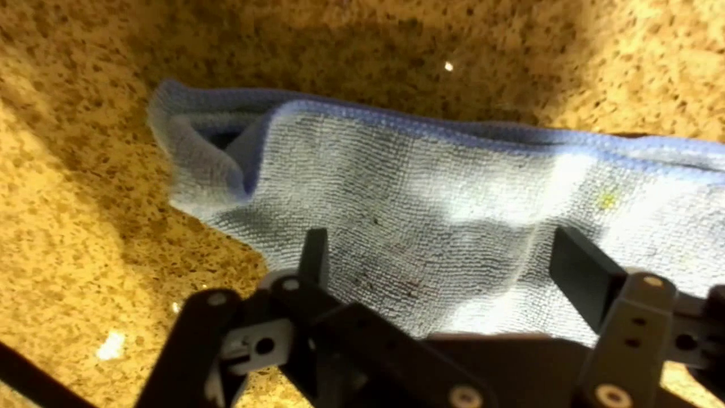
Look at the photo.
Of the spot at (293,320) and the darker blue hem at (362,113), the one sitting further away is the darker blue hem at (362,113).
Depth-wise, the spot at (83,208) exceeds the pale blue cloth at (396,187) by 34 millimeters.
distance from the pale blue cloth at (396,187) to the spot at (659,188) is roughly 106 millimeters
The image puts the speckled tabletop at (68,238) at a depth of 214 millimeters.
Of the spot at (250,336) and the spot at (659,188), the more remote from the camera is the spot at (659,188).
